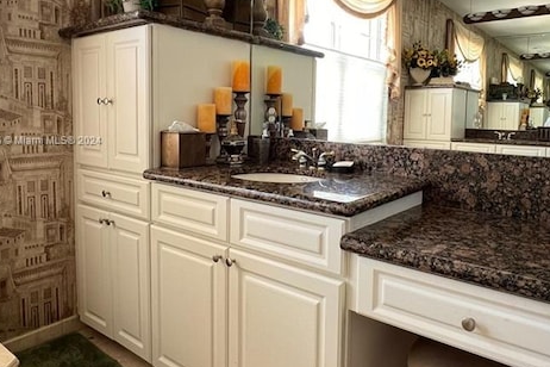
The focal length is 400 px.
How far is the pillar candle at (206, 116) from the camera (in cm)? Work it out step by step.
Edge pixels: (206, 102), (206, 134)
Real span: about 14.8 cm
Apparent span = 134 - 102 = 32 px
Distance = focal length * real span / apparent span = 400 * 14.8 / 32 = 185.0 cm
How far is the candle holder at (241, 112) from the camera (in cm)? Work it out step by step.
Edge pixels: (241, 92), (241, 137)
Real span: about 23.0 cm
Apparent span = 137 - 92 = 45 px
Distance = focal length * real span / apparent span = 400 * 23.0 / 45 = 204.4 cm
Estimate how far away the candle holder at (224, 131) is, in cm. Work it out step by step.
Edge pixels: (223, 114), (222, 144)
Real span: about 15.0 cm
Apparent span = sqrt((223 - 222)^2 + (144 - 114)^2) = 30 px
Distance = focal length * real span / apparent span = 400 * 15.0 / 30 = 200.0 cm
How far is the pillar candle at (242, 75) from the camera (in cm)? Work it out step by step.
Edge pixels: (241, 60), (241, 93)
Real span: about 16.2 cm
Apparent span = 93 - 60 = 33 px
Distance = focal length * real span / apparent span = 400 * 16.2 / 33 = 196.4 cm
